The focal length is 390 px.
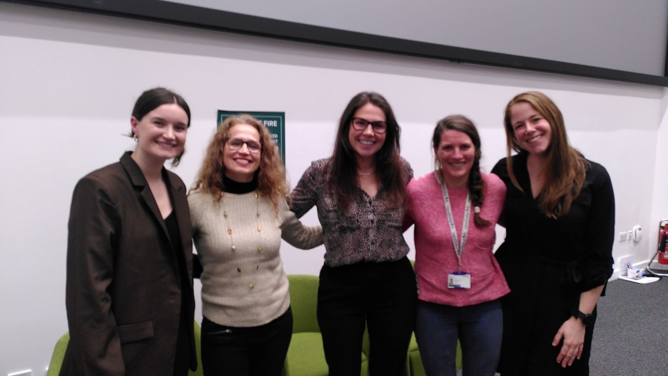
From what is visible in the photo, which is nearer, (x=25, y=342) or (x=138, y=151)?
(x=138, y=151)

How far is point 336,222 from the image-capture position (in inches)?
64.6

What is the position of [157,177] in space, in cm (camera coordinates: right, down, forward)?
(-62, -4, 137)

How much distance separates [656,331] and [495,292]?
9.33 ft

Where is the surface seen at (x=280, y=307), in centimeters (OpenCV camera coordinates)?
(-22, 48, 156)

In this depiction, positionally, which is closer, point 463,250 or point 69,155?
point 463,250

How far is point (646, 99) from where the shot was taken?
496 cm

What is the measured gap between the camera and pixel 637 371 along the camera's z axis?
276cm

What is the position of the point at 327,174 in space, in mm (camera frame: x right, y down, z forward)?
(-31, -61, 1712)

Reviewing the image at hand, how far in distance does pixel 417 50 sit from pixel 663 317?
347 centimetres

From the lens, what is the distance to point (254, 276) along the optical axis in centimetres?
151

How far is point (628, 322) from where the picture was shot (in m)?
3.59

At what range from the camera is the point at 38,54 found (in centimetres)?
192

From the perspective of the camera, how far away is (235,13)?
2.31 meters

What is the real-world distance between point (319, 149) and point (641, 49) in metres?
4.52

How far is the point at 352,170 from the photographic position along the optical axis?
168 cm

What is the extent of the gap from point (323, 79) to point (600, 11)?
3554mm

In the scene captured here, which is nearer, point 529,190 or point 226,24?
point 529,190

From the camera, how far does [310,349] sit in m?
2.21

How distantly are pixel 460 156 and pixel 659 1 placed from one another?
5.12 metres

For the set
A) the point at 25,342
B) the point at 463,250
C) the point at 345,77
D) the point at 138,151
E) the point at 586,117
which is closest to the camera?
the point at 138,151

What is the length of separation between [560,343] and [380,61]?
217 centimetres

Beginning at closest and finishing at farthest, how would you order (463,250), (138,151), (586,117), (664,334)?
(138,151), (463,250), (664,334), (586,117)
